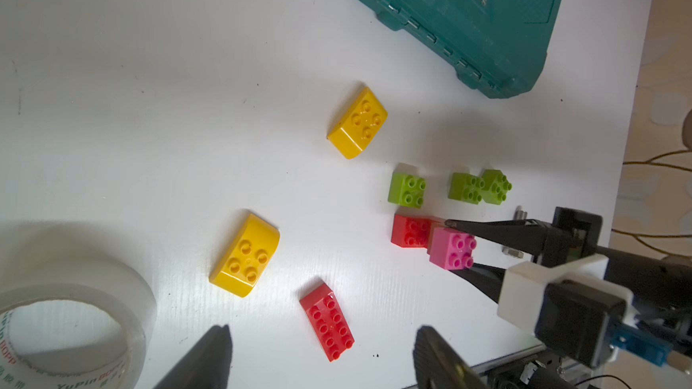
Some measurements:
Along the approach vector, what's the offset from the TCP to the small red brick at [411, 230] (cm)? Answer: 17.5 centimeters
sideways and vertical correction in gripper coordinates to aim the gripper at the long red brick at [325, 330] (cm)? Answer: Right by 0.2 centimeters / down by 13.9 centimeters
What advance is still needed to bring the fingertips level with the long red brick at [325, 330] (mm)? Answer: 107 millimeters
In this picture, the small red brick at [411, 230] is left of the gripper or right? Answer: Right
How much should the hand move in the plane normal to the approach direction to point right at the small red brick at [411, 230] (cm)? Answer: Right by 9.4 centimeters / down by 7.8 centimeters
